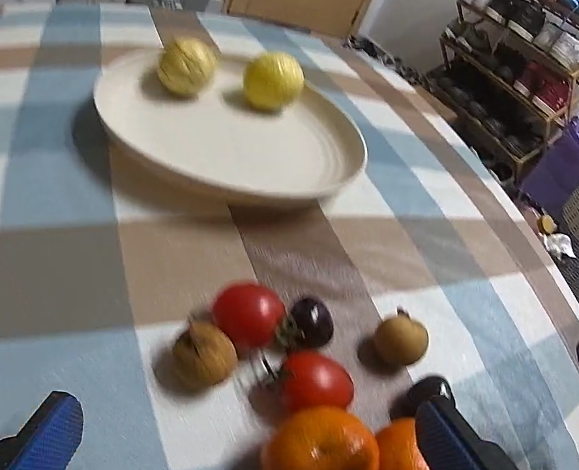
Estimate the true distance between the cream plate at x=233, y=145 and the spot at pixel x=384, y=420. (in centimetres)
20.2 centimeters.

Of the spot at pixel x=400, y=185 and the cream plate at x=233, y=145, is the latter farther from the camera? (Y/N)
N.

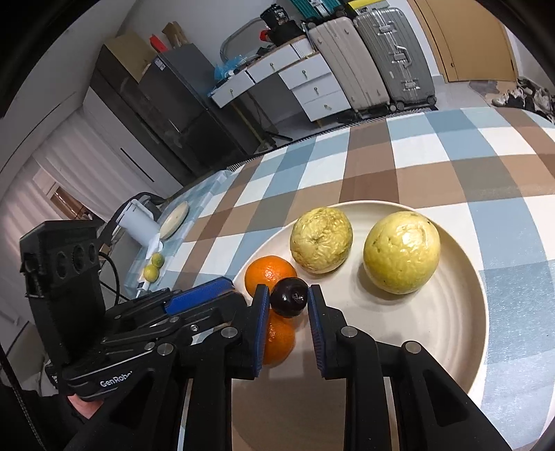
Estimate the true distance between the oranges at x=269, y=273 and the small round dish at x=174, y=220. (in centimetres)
77.7 centimeters.

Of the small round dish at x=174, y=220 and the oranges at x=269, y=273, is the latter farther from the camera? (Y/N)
N.

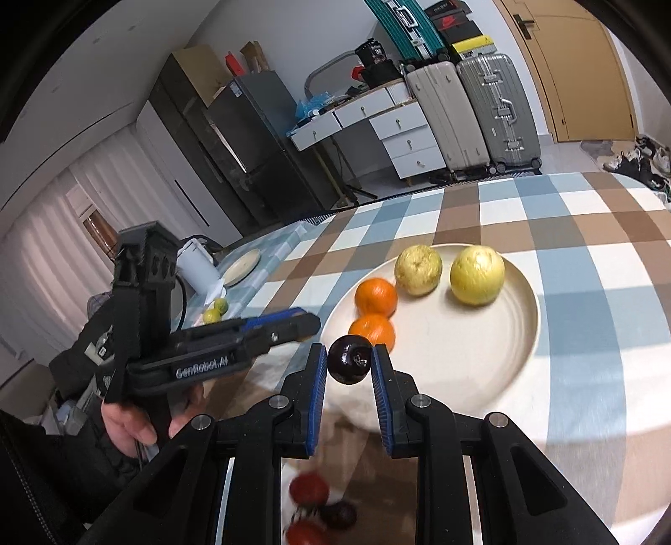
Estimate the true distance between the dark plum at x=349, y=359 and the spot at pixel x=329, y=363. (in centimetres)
1.1 centimeters.

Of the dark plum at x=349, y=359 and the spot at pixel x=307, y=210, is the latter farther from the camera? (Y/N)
Y.

